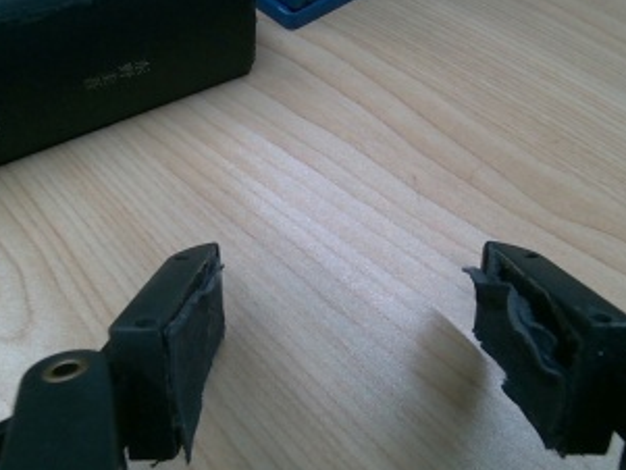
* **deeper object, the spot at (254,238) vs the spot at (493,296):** The spot at (254,238).
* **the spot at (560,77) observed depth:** 16.6cm.
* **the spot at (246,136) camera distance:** 14.1cm.
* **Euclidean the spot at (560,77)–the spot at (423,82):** 5.3cm.
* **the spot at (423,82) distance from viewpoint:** 15.9cm.
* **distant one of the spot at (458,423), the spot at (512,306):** The spot at (458,423).
